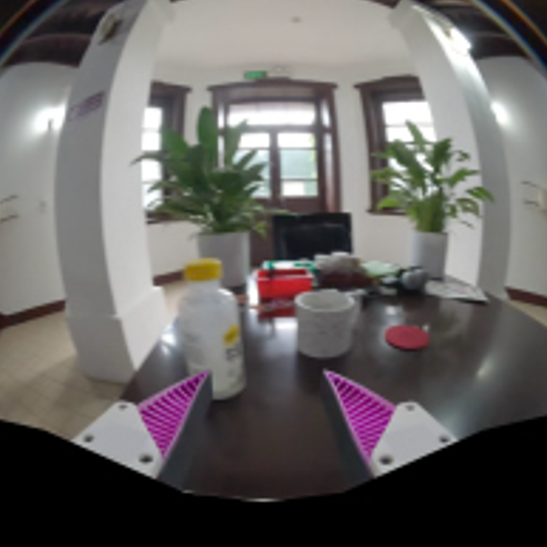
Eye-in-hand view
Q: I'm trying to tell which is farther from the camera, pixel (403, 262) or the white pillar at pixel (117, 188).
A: pixel (403, 262)
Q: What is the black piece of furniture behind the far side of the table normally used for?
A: Sitting on.
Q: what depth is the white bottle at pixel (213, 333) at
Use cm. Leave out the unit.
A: 25.1
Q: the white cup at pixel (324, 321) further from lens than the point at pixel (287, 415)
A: Yes
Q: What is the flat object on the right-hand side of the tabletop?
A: It is a round, red, flat disc resembling a coaster.
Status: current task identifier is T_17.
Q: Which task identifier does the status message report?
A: The status message reports the task identifier T_17.
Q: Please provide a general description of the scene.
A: The photograph shows an indoor room with white walls, white pillars and dark-framed windows and a door at the back. A dark, glossy table holds several items, and two potted green plants stand towards its far side. The two jaws of a gripper, with magenta ribbed parts, are visible at the bottom.
